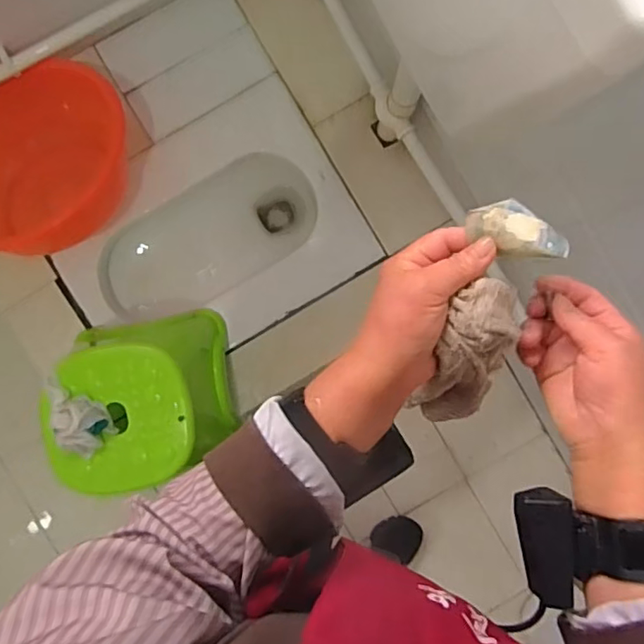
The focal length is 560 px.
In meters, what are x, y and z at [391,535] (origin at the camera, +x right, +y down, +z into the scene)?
(0.163, 0.500, 1.304)

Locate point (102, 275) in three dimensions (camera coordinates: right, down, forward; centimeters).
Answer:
(-45.0, -9.6, 114.1)

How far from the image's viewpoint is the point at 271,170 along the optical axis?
1.187m

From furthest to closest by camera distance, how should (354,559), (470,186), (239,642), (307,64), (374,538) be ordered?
1. (374,538)
2. (307,64)
3. (470,186)
4. (354,559)
5. (239,642)

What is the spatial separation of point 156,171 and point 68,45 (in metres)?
0.277

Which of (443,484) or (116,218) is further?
(443,484)

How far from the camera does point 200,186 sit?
1.165 metres

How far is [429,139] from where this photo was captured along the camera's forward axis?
3.319 ft

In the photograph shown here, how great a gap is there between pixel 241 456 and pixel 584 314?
0.250 metres

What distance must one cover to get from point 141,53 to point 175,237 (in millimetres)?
386

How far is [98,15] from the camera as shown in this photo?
3.539ft

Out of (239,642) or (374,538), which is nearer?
(239,642)

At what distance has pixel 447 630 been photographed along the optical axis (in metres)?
0.311

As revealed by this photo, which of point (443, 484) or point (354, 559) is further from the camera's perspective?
point (443, 484)

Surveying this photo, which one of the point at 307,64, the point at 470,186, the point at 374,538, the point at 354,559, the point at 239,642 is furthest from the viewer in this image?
the point at 374,538

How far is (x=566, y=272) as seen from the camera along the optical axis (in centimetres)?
78.9

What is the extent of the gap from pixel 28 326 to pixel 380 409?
99.7 cm

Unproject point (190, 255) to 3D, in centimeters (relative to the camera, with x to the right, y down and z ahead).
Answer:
(-28.4, -14.4, 120.0)

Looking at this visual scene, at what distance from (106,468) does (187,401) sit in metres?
0.164

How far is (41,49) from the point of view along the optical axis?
1040 mm

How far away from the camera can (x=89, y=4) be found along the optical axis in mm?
1058

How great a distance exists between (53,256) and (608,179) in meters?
0.980

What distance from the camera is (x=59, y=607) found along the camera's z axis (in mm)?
267
